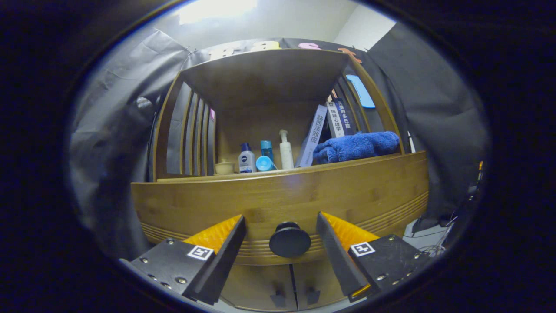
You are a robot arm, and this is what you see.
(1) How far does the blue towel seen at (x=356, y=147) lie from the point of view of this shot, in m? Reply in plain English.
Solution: Measured from the camera, the blue towel seen at (x=356, y=147) is 0.231 m away.
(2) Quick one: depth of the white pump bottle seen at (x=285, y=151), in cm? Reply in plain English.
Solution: From where the picture was taken, the white pump bottle seen at (x=285, y=151) is about 52.4 cm away.
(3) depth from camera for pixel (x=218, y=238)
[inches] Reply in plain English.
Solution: Along the camera's viewing axis, pixel (x=218, y=238) is 3.7 in out.
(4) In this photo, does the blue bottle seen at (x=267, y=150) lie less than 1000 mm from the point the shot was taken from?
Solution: Yes.
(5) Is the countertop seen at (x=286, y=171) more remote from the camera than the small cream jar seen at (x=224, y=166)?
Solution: No.
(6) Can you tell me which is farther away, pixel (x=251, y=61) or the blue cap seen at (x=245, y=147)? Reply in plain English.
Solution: Out of pixel (x=251, y=61) and the blue cap seen at (x=245, y=147), the one further from the camera is the blue cap seen at (x=245, y=147).
